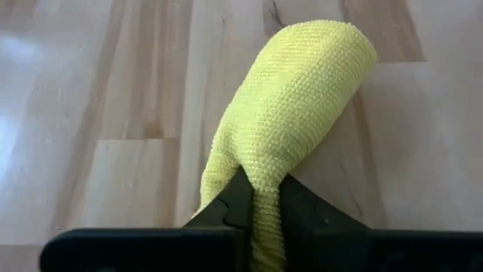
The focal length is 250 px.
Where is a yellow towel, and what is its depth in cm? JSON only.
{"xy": [314, 63], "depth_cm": 9.2}
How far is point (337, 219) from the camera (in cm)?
6.3
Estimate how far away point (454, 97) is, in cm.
10.7
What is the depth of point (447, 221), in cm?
9.3
